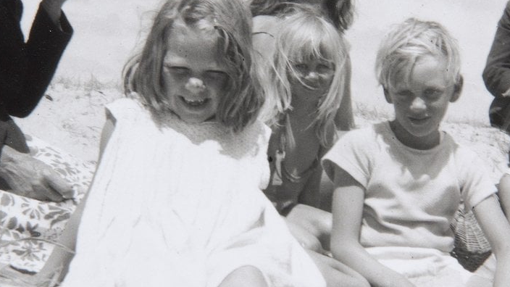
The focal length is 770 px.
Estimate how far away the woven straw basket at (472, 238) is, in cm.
371.5
